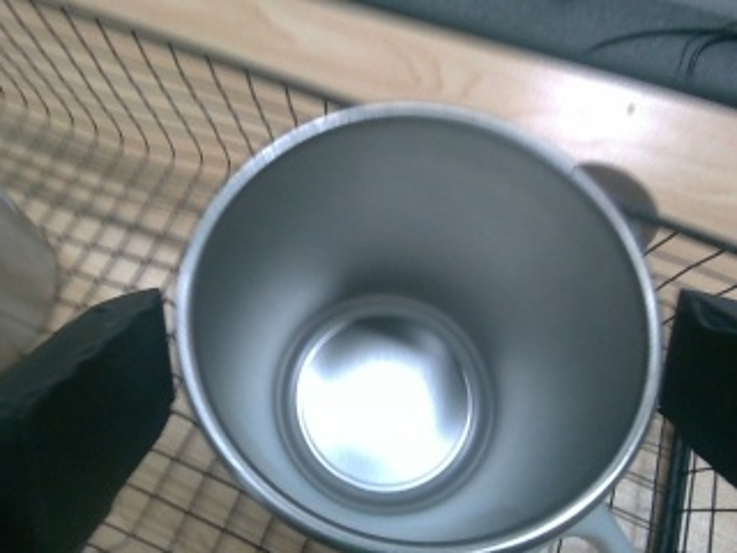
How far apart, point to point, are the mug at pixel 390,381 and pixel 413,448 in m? 0.019 meters
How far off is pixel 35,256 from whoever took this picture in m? 0.183 meters
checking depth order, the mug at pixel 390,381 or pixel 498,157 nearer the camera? pixel 498,157
